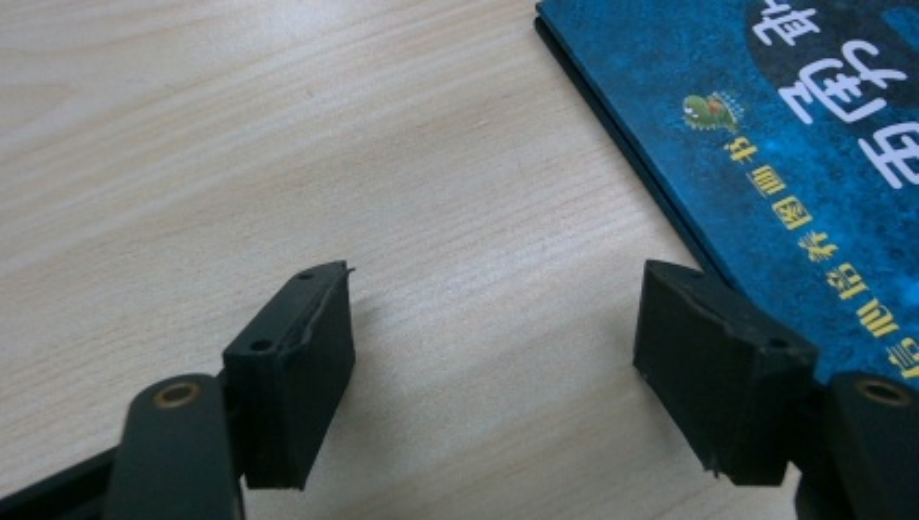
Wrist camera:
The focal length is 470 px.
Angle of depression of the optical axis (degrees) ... 71 deg
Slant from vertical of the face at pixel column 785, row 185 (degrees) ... 88 deg
